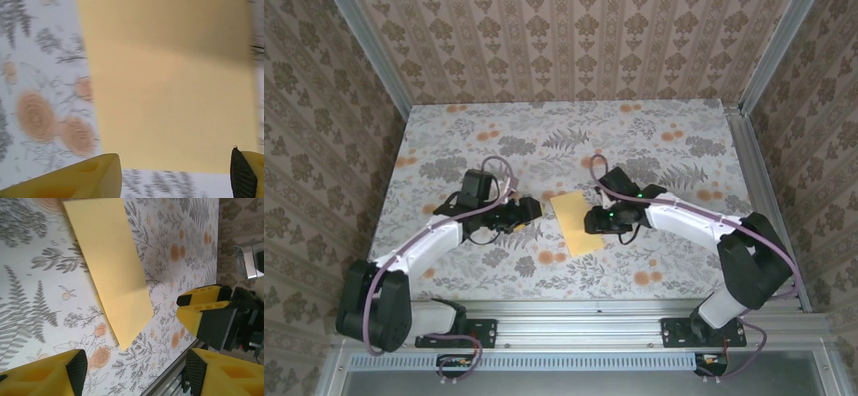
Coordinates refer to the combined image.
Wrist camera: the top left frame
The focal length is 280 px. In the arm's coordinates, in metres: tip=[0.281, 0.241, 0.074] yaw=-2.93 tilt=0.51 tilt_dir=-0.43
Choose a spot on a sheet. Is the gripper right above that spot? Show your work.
Sheet: pixel (166, 45)
Spot straight below the gripper: (223, 109)
Offset right in the image ~ -0.033 m
Offset up in the image ~ 0.034 m
Image right, in the arm's axes = (cos(yaw), sin(yaw)) = (cos(-2.93), sin(-2.93)) = (-0.978, -0.210)
Image up, in the arm's axes = (-sin(yaw), cos(yaw)) = (0.210, -0.978)
Move = offset right * image right + offset up * image up = -0.033 * (-0.978, -0.210) + 0.034 * (0.210, -0.978) = (0.039, -0.026) m
Goal = tip + move = (0.281, 0.241) + (0.039, -0.026) = (0.320, 0.215) m
Distance to move = sqrt(0.039**2 + (-0.026)**2) = 0.047 m
Lined up (within 0.02 m)? 0.047 >= 0.02, so no
